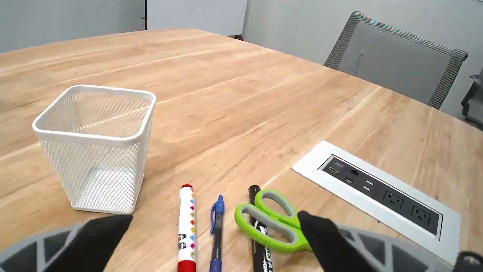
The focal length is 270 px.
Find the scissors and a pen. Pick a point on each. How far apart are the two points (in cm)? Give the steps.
Scissors: at (285, 223), depth ≈ 28.2 cm
Pen: at (218, 208), depth ≈ 30.7 cm
Difference across the image ≈ 7.1 cm
Depth difference = 30.7 − 28.2 = 2.5 cm
Straight-line distance = √(difference across the image² + depth difference²) = √(7.1² + 2.5²) = 7.5 cm
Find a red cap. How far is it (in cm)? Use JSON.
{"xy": [186, 267], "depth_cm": 23.4}
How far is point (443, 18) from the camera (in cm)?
169.3
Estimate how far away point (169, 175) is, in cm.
35.3
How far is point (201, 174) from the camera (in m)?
0.36
